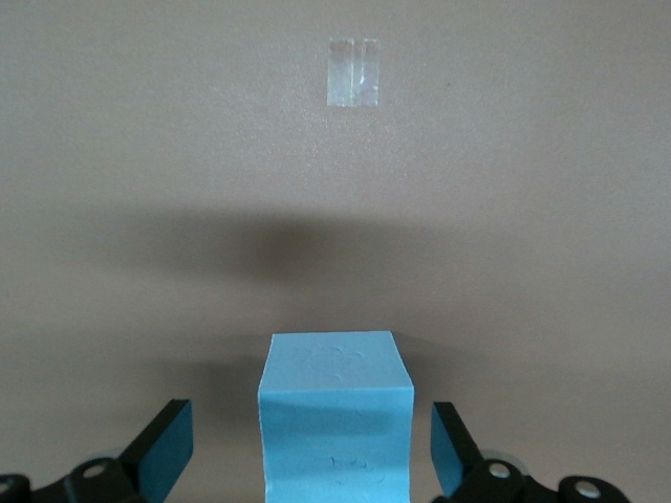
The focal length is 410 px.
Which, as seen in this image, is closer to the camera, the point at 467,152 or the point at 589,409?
the point at 467,152

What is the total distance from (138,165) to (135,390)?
0.371 ft

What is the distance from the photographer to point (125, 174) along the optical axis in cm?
18.5

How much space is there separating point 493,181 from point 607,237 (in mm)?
68

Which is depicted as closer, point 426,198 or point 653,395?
point 426,198

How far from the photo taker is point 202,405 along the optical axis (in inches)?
8.27

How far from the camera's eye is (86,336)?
0.199 meters

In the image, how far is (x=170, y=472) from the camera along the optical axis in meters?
0.130

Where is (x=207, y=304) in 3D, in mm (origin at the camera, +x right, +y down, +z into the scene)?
(-65, 24, 199)

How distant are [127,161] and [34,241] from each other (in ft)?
0.193

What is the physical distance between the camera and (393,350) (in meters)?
0.184

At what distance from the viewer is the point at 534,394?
0.723 feet

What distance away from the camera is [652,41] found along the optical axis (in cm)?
18.6

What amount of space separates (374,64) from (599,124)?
0.365ft

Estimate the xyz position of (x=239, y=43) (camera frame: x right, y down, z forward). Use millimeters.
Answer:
(-43, -93, 176)

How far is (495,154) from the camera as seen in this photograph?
193 millimetres

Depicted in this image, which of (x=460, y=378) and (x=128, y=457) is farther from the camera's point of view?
(x=460, y=378)

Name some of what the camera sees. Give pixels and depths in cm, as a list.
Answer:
- blue block [336,420]: 15.1 cm
